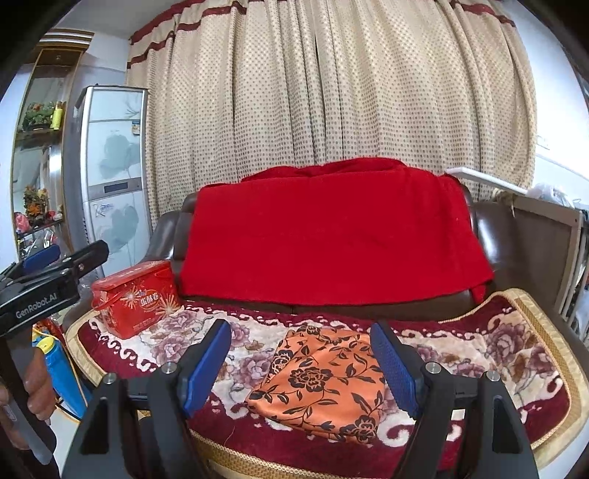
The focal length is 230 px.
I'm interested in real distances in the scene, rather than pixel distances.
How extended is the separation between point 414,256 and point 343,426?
1.946 feet

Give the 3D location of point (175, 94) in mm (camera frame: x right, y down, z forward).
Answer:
(-795, -1067, 1020)

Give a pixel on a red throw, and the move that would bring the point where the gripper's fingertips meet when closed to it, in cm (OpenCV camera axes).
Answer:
[331,228], offset (12.3, -14.4, 69.3)

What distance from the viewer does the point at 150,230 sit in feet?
4.361

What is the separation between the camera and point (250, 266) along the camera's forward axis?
2.844 feet

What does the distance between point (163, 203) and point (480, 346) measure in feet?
5.920

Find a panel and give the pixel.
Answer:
[545,251]

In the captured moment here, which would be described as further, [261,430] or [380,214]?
[380,214]

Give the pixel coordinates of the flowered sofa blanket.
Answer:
(515, 354)

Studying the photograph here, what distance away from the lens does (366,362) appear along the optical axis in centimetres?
40.9

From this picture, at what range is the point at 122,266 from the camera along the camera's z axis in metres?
1.131

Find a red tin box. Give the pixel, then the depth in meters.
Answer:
(136, 299), 0.631 meters

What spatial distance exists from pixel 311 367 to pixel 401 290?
1.408 feet

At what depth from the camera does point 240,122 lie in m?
1.055

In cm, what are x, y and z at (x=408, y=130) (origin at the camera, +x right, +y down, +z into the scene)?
(55.1, -63.6, 90.5)

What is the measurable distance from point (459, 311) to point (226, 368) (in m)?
0.740

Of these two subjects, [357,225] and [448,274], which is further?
[357,225]

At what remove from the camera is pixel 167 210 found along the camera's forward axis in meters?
1.341

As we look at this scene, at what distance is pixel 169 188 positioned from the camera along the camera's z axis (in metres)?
1.276

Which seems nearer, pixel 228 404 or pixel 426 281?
pixel 228 404

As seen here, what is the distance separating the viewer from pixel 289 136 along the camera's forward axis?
3.321ft
